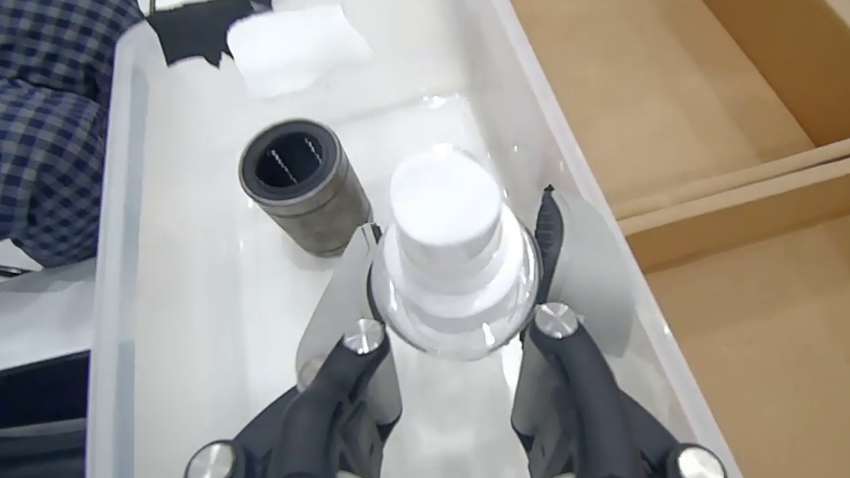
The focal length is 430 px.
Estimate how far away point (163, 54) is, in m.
0.22
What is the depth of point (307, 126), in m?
0.22
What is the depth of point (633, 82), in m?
0.31
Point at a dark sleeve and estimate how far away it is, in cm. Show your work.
Pixel: (304, 195)
Edge pixels: (273, 219), (343, 149)
Size in the image = √((343 − 273)² + (219 − 149)²) = 99 px
Actual size ≈ 4.9 cm
Distance = focal length × actual size / size in the image = 430 × 4.9 / 99 = 21.3 cm
